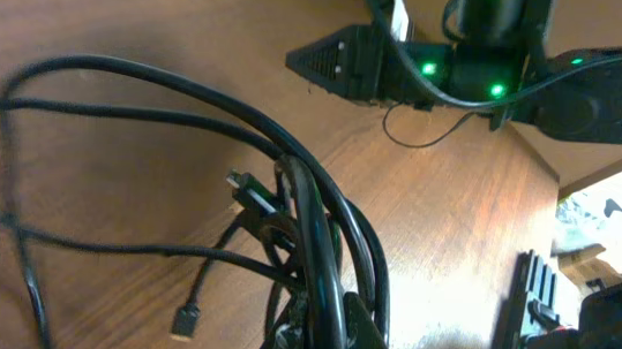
How far is the spot at <5, 176> from where the picture was taken?
Options: 647 millimetres | 295 millimetres | 1421 millimetres | 3120 millimetres
295 millimetres
Let me know the depth of the spot at <493, 192>.
Options: 379 millimetres | 640 millimetres
640 millimetres
What depth would a depth sensor at the camera report for the spot at <354, 192>?
Options: 472 millimetres | 304 millimetres
472 millimetres
Can you measure the spot at <5, 176> to the spot at <354, 192>?
Options: 1774 millimetres | 586 millimetres | 1020 millimetres | 337 millimetres
337 millimetres
how much further is the spot at <260, 29> than the spot at <180, 176> from the cam
Options: 181 millimetres | 43 millimetres | 88 millimetres | 21 millimetres
181 millimetres
how far apart the spot at <180, 176> and the spot at <260, 29>
Options: 283 millimetres | 531 millimetres
283 millimetres
which of the spot at <190, 27> and the spot at <608, 239> does the camera see from farther away
Options: the spot at <608, 239> | the spot at <190, 27>
the spot at <608, 239>
